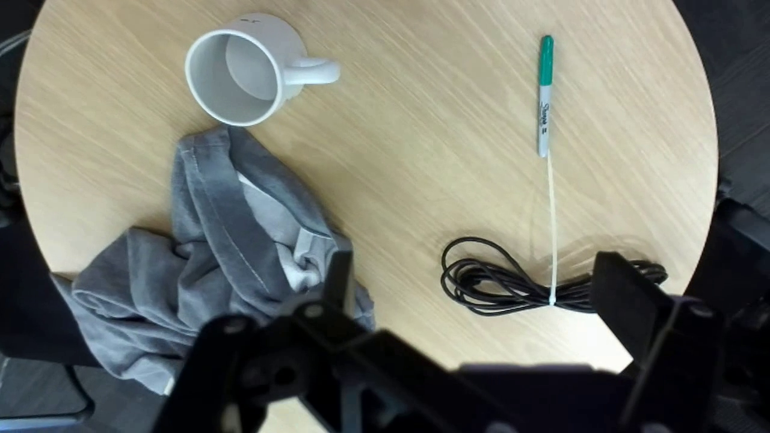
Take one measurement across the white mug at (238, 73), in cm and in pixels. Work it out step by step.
Actual span ≈ 12.7 cm
Endpoints: (195, 98), (301, 40)
Span in pixels = sqrt((301 - 195)^2 + (98 - 40)^2) = 121 px
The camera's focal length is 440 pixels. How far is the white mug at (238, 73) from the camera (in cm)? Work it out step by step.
Depth = focal length * actual span / span in pixels = 440 * 12.7 / 121 = 46.2 cm
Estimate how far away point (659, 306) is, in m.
0.12
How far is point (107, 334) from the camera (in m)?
0.66
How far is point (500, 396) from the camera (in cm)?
8.8
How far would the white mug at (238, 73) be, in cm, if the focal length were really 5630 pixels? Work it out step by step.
Depth = focal length * actual span / span in pixels = 5630 * 12.7 / 121 = 590.9 cm
